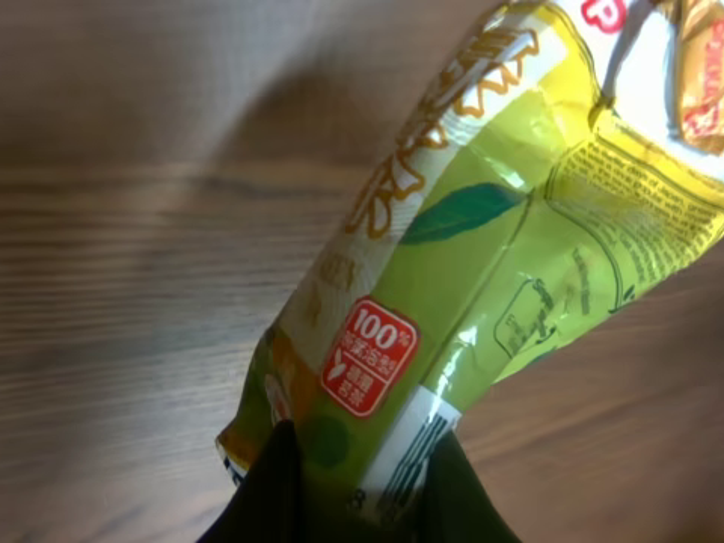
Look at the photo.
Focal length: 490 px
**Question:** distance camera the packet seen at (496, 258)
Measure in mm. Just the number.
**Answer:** 65

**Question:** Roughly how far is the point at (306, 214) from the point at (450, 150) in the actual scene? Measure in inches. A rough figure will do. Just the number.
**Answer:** 6

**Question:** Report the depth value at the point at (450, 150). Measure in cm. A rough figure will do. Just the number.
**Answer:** 7

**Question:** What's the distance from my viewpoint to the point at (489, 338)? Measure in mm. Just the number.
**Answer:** 66

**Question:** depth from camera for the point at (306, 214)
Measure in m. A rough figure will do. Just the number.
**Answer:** 0.21

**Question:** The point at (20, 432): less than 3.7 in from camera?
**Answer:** no

